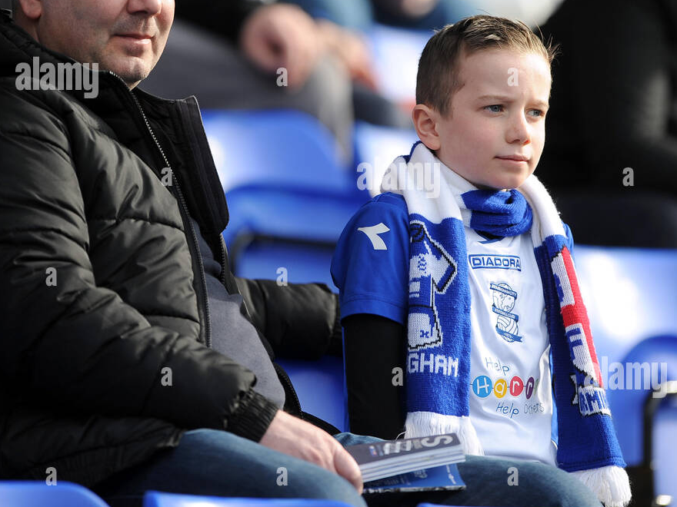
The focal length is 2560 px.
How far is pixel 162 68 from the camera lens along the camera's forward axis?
6.38 meters

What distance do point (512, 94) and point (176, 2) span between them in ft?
10.7

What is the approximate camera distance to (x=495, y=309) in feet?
11.9

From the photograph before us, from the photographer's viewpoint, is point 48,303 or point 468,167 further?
point 468,167

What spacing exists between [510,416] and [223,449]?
30.2 inches

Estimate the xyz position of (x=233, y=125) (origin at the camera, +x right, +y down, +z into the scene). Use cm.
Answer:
(-25, -30, 604)

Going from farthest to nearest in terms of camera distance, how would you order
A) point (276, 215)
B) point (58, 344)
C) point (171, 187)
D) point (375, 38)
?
point (375, 38)
point (276, 215)
point (171, 187)
point (58, 344)

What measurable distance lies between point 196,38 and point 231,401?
12.3ft

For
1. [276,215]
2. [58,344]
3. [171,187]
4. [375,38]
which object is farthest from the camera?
[375,38]

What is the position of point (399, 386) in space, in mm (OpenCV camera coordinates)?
(84, 183, 3522)

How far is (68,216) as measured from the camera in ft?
9.75

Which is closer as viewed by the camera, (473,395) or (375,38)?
(473,395)

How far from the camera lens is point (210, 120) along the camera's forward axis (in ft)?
18.9

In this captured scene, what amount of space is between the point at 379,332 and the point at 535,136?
0.39 meters

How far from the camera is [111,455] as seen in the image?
281 cm

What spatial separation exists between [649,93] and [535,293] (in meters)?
2.14

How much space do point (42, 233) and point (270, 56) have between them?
3924mm

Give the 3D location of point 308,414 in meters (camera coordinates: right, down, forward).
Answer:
(-0.04, 0.23, 3.69)

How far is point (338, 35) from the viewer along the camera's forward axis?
866 centimetres

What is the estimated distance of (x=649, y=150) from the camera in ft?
18.5

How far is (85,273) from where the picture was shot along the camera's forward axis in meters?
2.91

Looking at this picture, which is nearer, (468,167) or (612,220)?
(468,167)

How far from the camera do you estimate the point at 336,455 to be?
2950 millimetres
